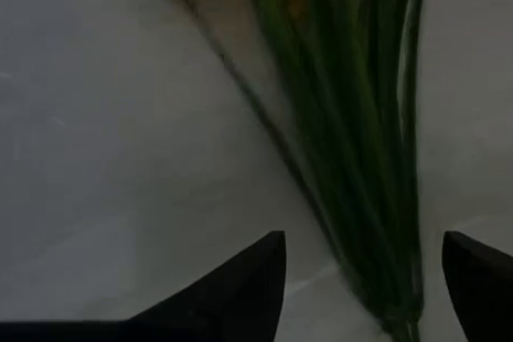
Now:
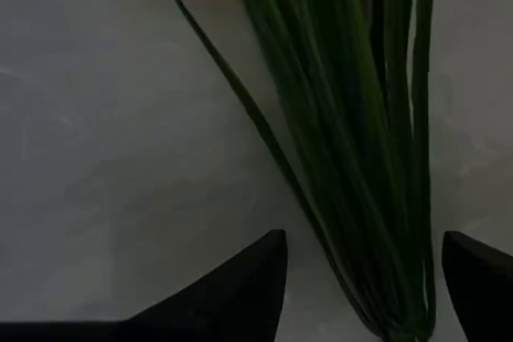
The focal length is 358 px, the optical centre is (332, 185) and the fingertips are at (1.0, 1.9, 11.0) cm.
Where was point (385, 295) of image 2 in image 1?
[383, 285]
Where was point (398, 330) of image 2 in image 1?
[392, 312]
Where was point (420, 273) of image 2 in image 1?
[409, 262]
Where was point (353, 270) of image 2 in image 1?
[357, 264]
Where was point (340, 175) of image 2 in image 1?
[348, 184]
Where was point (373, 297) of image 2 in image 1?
[370, 285]
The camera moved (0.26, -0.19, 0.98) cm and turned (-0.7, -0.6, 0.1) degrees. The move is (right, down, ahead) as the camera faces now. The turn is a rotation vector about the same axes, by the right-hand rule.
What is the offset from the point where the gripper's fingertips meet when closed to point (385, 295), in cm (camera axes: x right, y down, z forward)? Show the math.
Same point in image 1: (383, 285)
Lens distortion: small, but the shift is too small to rely on once the turn is undone
Depth: about 10.4 cm
Right of the camera = (x - centre x) * depth / focal length = (385 - 332) * 10.4 / 358 = 1.5 cm
Down from the camera = (y - centre y) * depth / focal length = (295 - 185) * 10.4 / 358 = 3.2 cm
From the fingertips = (right, down, depth) - fingertips = (1.5, 3.2, 10.4) - (1.0, 1.9, 11.0) = (0.5, 1.3, -0.6) cm
Between the fingers? maybe
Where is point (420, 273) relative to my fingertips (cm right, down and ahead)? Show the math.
Same point in image 1: (409, 262)
Lens distortion: small, but the shift is too small to rely on once the turn is undone
Depth: about 10.5 cm
Right of the camera = (x - centre x) * depth / focal length = (420 - 332) * 10.5 / 358 = 2.6 cm
Down from the camera = (y - centre y) * depth / focal length = (273 - 185) * 10.5 / 358 = 2.6 cm
From the fingertips = (right, down, depth) - fingertips = (2.6, 2.6, 10.5) - (1.0, 1.9, 11.0) = (1.6, 0.7, -0.5) cm
Between the fingers? yes
